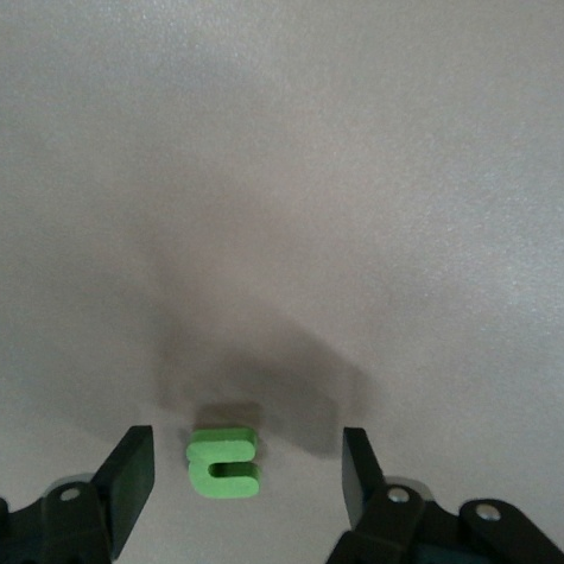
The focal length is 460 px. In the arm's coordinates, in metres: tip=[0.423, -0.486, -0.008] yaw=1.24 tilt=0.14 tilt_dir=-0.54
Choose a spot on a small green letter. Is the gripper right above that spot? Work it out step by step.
Small green letter: pixel (222, 471)
Where the gripper would land: (246, 464)
Offset right in the image ≈ -0.009 m
Offset up in the image ≈ -0.002 m
Image right, in the arm's axes = (cos(yaw), sin(yaw)) = (cos(1.24), sin(1.24)) = (0.325, 0.946)
Image up, in the arm's axes = (-sin(yaw), cos(yaw)) = (-0.946, 0.325)
Move = offset right × image right + offset up × image up = -0.009 × (0.325, 0.946) + (-0.002) × (-0.946, 0.325) = (-0.001, -0.009) m
New position = tip + move = (0.423, -0.486) + (-0.001, -0.009) = (0.422, -0.495) m
Length of the move = √((-0.001)² + (-0.009)²) = 0.009 m
Lined up (within 0.02 m)? 0.009 < 0.02, so yes
